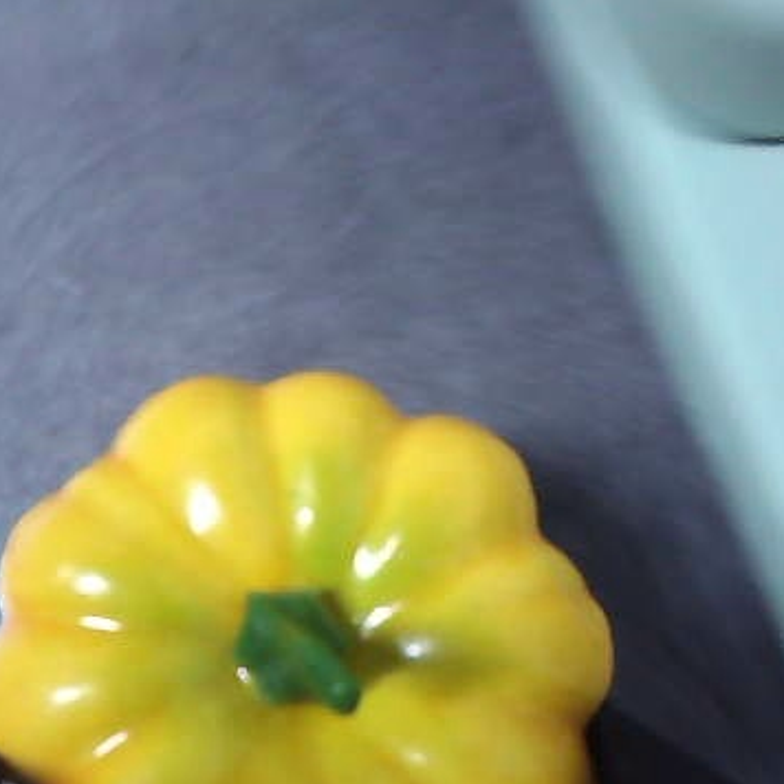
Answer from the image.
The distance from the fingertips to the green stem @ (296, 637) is 2.9 centimeters.
